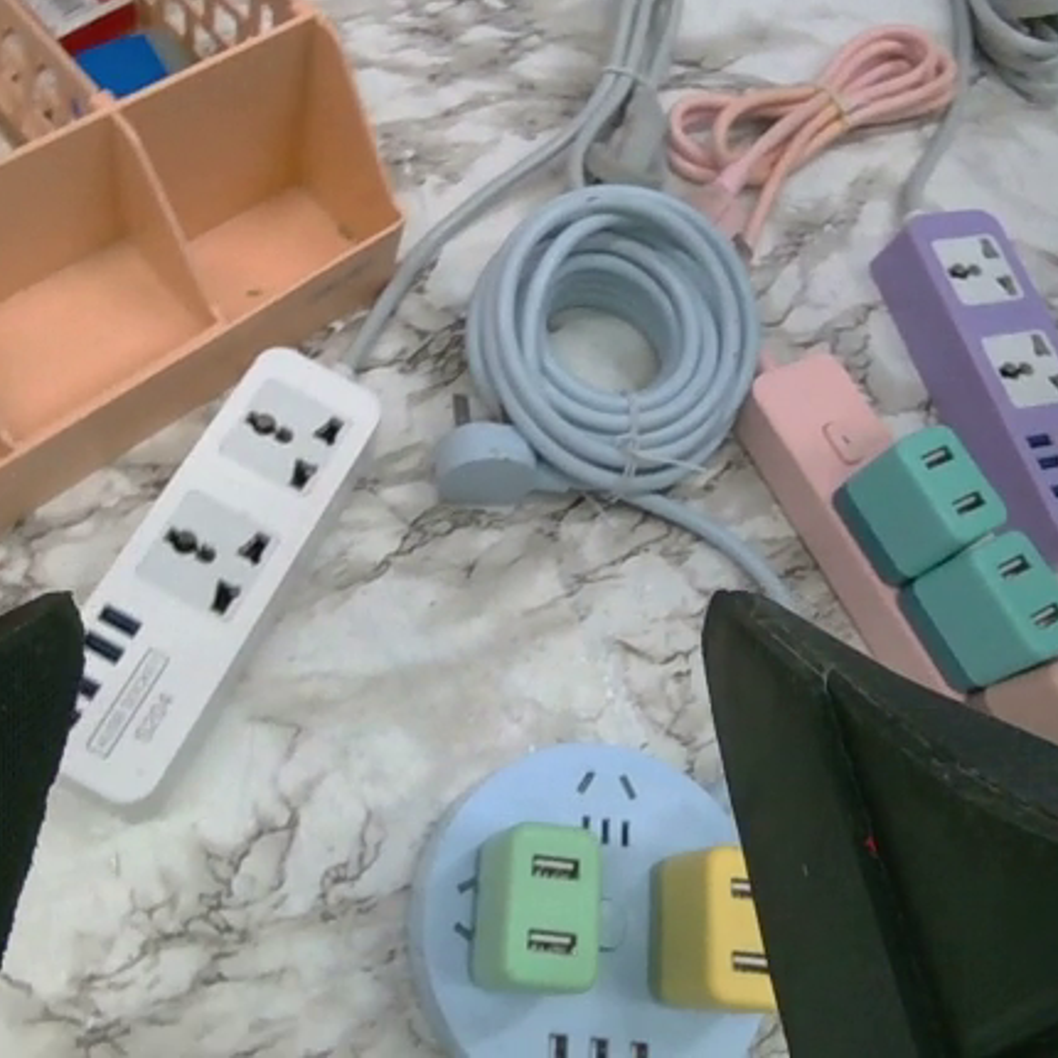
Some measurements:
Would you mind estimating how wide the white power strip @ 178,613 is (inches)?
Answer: 2.0 in
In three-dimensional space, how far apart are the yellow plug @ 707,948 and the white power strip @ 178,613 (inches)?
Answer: 7.0 in
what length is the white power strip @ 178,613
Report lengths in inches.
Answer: 6.1 in
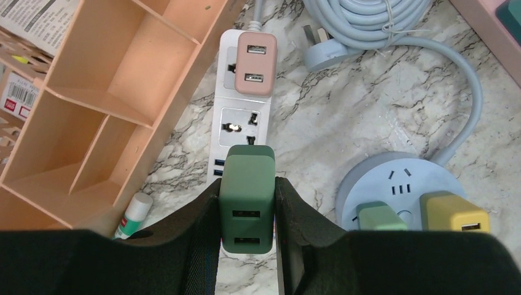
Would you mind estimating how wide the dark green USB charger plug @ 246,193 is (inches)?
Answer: 1.0 in
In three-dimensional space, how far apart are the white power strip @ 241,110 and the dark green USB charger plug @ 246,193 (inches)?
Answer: 4.7 in
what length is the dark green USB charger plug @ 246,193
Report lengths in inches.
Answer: 2.2 in
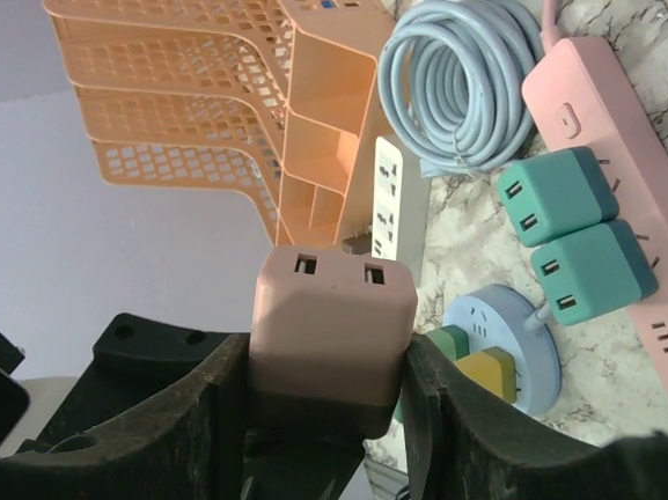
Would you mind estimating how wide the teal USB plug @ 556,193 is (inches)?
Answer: 2.0 in
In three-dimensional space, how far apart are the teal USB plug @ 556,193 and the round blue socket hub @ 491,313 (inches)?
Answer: 5.8 in
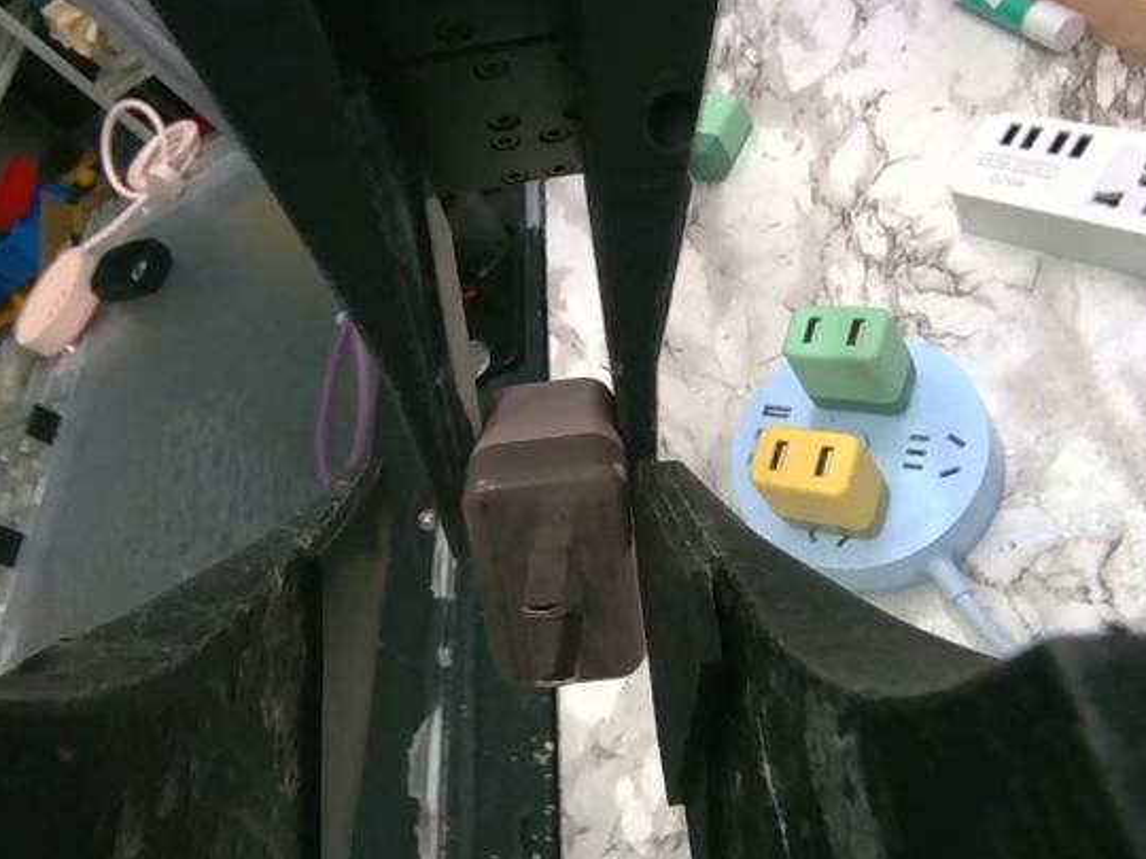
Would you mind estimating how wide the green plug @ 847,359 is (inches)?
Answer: 1.9 in
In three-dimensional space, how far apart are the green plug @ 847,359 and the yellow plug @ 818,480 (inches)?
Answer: 2.0 in
